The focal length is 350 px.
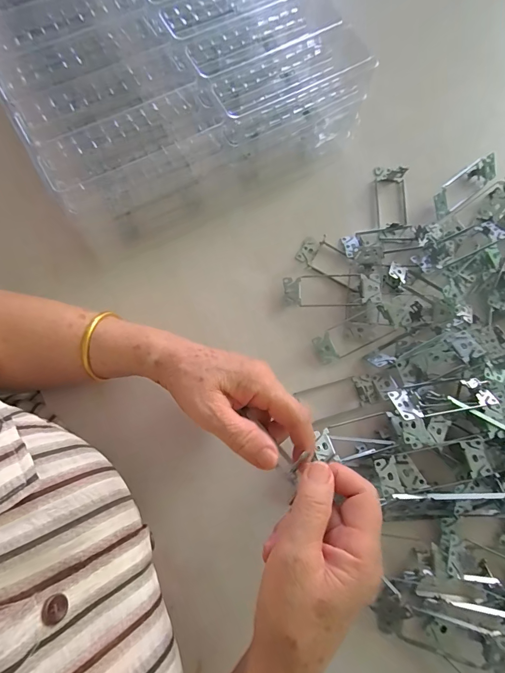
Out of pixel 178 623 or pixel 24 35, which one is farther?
pixel 24 35

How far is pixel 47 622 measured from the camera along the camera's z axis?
17.3cm

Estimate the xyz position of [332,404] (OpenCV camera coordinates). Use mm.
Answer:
(87, 75, 378)

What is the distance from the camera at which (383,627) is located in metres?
0.33

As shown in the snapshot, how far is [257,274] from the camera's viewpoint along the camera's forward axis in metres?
0.41

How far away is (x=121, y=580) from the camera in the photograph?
0.21 meters

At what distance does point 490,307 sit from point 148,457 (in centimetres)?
41.3

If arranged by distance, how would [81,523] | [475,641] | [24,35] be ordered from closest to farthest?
[81,523] < [475,641] < [24,35]

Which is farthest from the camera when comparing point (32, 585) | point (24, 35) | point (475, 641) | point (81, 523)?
point (24, 35)

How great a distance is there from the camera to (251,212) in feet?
1.39

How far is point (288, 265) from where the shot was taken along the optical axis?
412 millimetres

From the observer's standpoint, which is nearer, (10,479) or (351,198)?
(10,479)

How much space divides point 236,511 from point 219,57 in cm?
48.0

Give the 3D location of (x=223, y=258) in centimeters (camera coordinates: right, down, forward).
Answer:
(-3.4, -9.3, 41.3)

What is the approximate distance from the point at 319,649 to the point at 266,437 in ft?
0.41

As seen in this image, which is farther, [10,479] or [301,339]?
[301,339]

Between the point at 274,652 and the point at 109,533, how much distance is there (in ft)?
0.39

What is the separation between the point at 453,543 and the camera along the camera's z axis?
0.32 m

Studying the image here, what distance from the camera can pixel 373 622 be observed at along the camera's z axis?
0.33m

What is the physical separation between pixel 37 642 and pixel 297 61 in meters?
0.50

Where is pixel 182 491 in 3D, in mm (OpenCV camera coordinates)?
(-72, 159, 355)

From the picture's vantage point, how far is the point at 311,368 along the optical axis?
38.3cm

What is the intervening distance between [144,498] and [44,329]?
189mm
